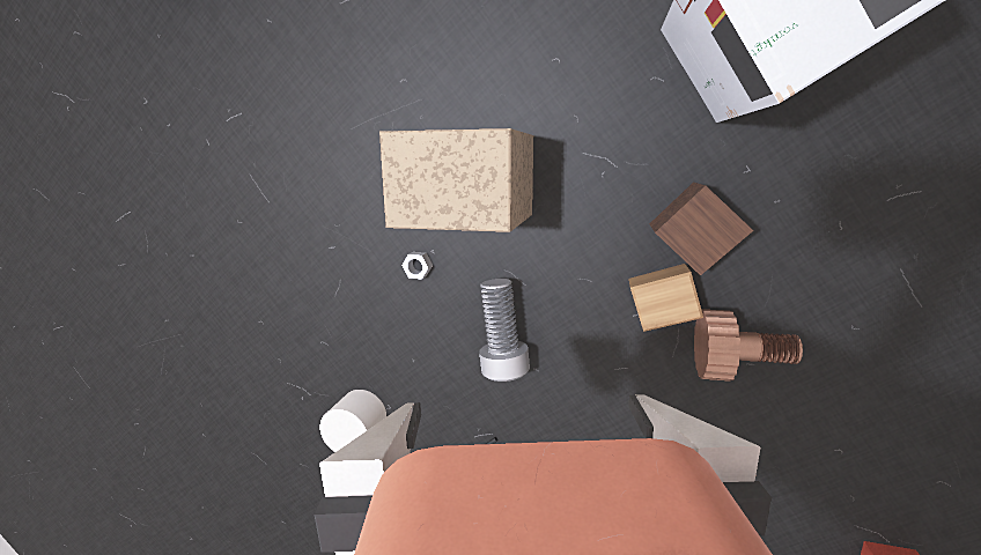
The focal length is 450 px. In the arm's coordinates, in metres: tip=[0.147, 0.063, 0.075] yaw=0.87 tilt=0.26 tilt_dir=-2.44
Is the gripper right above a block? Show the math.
Block: pixel (665, 297)
Going straight down, the gripper lands at: (563, 285)
Error right in the image: about 0.057 m
Error up in the image: about 0.002 m
Image right, in the arm's axes = (cos(yaw), sin(yaw)) = (cos(0.87), sin(0.87)) = (0.645, 0.764)
Image up, in the arm's axes = (-sin(yaw), cos(yaw)) = (-0.764, 0.645)
Move = error right * image right + error up * image up = 0.057 * (0.645, 0.764) + 0.002 * (-0.764, 0.645) = (0.035, 0.045) m
New position = tip + move = (0.147, 0.063) + (0.035, 0.045) = (0.182, 0.108) m
Length of the move = sqrt(0.035^2 + 0.045^2) = 0.057 m
Lined up (within 0.02 m)? 0.057 >= 0.02, so no
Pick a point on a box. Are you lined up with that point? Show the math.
Box: pixel (457, 178)
Going straight down, the gripper lands at: (563, 285)
Error right in the image: about -0.043 m
Error up in the image: about 0.070 m
Image right, in the arm's axes = (cos(yaw), sin(yaw)) = (cos(0.87), sin(0.87)) = (0.645, 0.764)
Image up, in the arm's axes = (-sin(yaw), cos(yaw)) = (-0.764, 0.645)
Move = error right * image right + error up * image up = -0.043 * (0.645, 0.764) + 0.070 * (-0.764, 0.645) = (-0.081, 0.012) m
New position = tip + move = (0.147, 0.063) + (-0.081, 0.012) = (0.066, 0.075) m
Length of the move = sqrt((-0.081)^2 + 0.012^2) = 0.082 m
Lined up (within 0.02 m)? 0.082 >= 0.02, so no
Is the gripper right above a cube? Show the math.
Cube: pixel (700, 227)
Going straight down, the gripper lands at: (563, 285)
Error right in the image: about 0.070 m
Error up in the image: about 0.042 m
Image right, in the arm's axes = (cos(yaw), sin(yaw)) = (cos(0.87), sin(0.87)) = (0.645, 0.764)
Image up, in the arm's axes = (-sin(yaw), cos(yaw)) = (-0.764, 0.645)
Move = error right * image right + error up * image up = 0.070 * (0.645, 0.764) + 0.042 * (-0.764, 0.645) = (0.013, 0.081) m
New position = tip + move = (0.147, 0.063) + (0.013, 0.081) = (0.160, 0.144) m
Length of the move = sqrt(0.013^2 + 0.081^2) = 0.082 m
Lined up (within 0.02 m)? 0.082 >= 0.02, so no
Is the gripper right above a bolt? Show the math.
Bolt: pixel (501, 334)
Going straight down, the gripper lands at: (563, 285)
Error right in the image: about -0.035 m
Error up in the image: about -0.025 m
Image right, in the arm's axes = (cos(yaw), sin(yaw)) = (cos(0.87), sin(0.87)) = (0.645, 0.764)
Image up, in the arm's axes = (-sin(yaw), cos(yaw)) = (-0.764, 0.645)
Move = error right * image right + error up * image up = -0.035 * (0.645, 0.764) + (-0.025) * (-0.764, 0.645) = (-0.003, -0.043) m
New position = tip + move = (0.147, 0.063) + (-0.003, -0.043) = (0.144, 0.020) m
Length of the move = sqrt((-0.003)^2 + (-0.043)^2) = 0.043 m
Lined up (within 0.02 m)? 0.043 >= 0.02, so no
